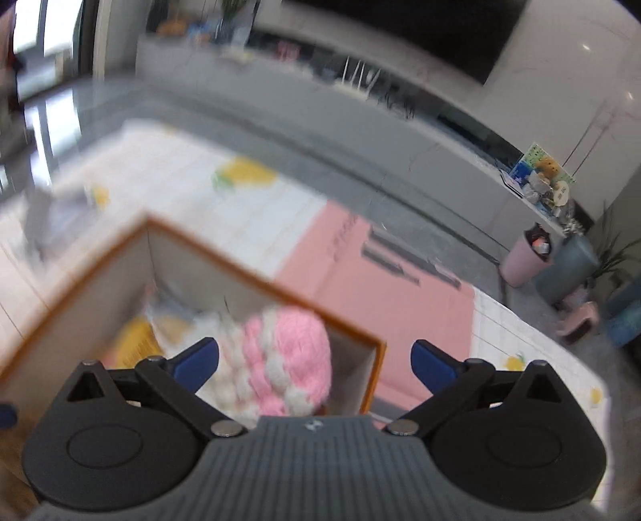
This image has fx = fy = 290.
<question>What is the depth value of the surface at x=506, y=335? Use meters. Leave out the unit.</question>
<answer>0.379</answer>
<question>How far is the surface at x=132, y=97 to the surface at x=288, y=227? Use meters. Leave out the unit.</question>
<answer>1.679</answer>
<question>Straight-line distance, the surface at x=538, y=150 to the surface at x=310, y=22? Use meters. Leave out the unit.</question>
<answer>1.454</answer>
